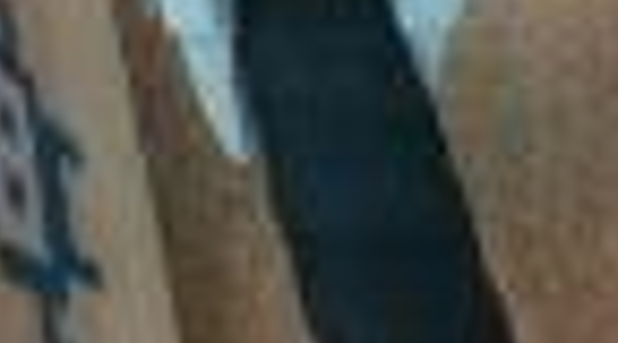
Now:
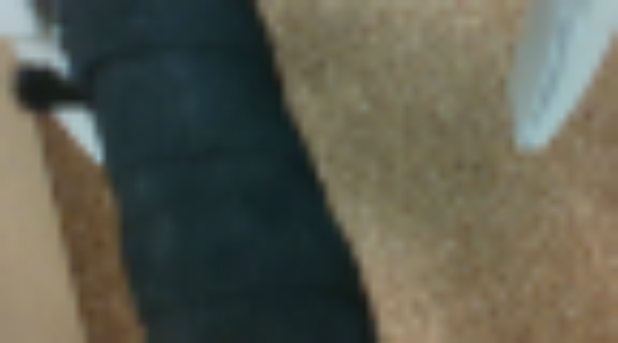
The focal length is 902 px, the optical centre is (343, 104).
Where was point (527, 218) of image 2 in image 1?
out of view
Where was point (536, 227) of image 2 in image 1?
out of view
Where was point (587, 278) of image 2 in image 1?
out of view
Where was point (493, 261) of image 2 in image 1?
out of view
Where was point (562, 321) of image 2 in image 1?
out of view
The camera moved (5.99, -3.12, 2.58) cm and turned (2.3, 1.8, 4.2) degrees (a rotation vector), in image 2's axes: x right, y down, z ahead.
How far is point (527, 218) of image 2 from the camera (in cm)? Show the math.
Same point in image 1: out of view, so can't triangulate
Depth by eye: about 26.3 cm
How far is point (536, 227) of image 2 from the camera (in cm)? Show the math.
Same point in image 1: out of view, so can't triangulate
Depth by eye: about 26.1 cm
